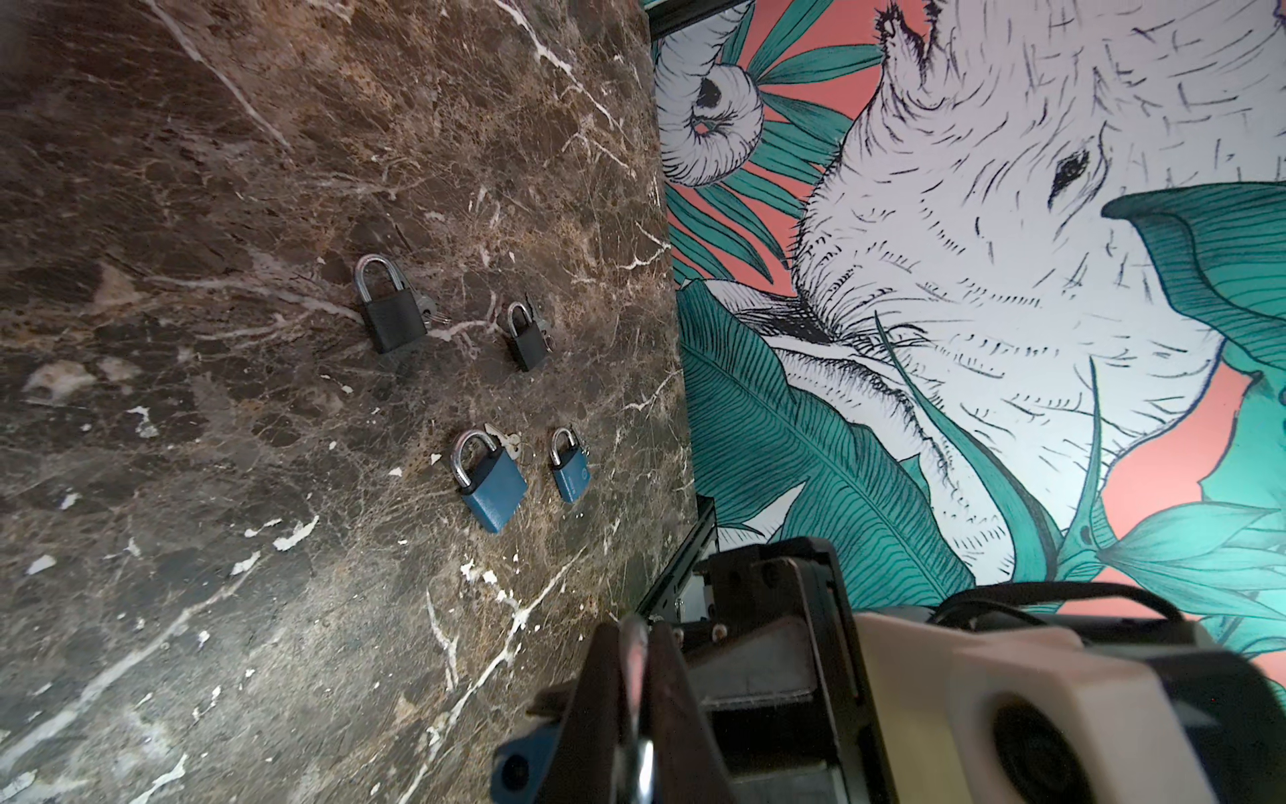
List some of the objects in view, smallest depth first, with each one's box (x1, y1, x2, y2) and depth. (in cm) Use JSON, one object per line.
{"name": "black padlock", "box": [354, 254, 427, 353], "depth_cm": 26.4}
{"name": "blue padlock", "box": [450, 429, 528, 533], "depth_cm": 32.3}
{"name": "black padlock", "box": [507, 302, 549, 371], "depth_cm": 36.8}
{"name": "blue padlock", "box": [550, 427, 591, 504], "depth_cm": 41.0}

